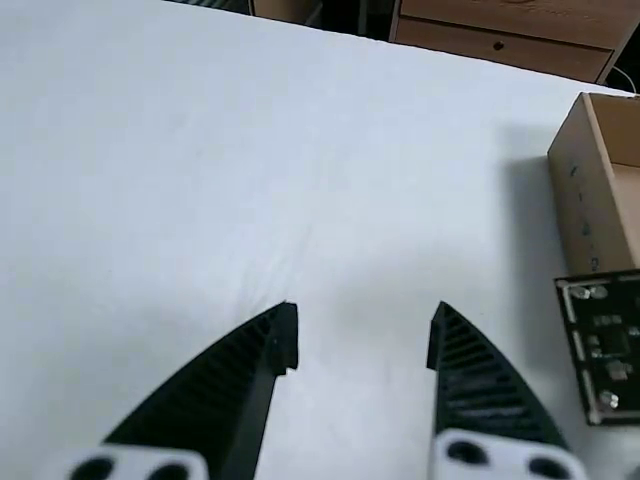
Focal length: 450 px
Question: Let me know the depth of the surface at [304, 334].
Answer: Around 8.7 in.

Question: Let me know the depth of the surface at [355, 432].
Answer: Around 7.8 in.

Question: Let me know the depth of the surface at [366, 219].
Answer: Around 10.4 in.

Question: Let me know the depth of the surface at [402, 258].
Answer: Around 9.9 in.

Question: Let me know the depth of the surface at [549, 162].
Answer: Around 11.8 in.

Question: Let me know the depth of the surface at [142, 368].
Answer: Around 8.2 in.

